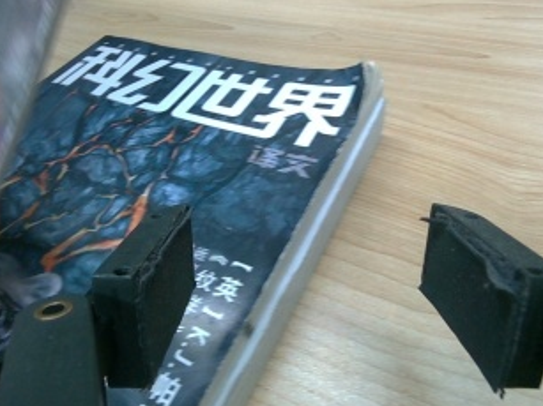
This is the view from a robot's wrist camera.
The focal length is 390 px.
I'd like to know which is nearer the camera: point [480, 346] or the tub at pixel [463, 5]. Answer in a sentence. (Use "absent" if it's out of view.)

absent

Point [519, 200] — depth? Tell me briefly.

Roughly 6.3 inches from the viewpoint.

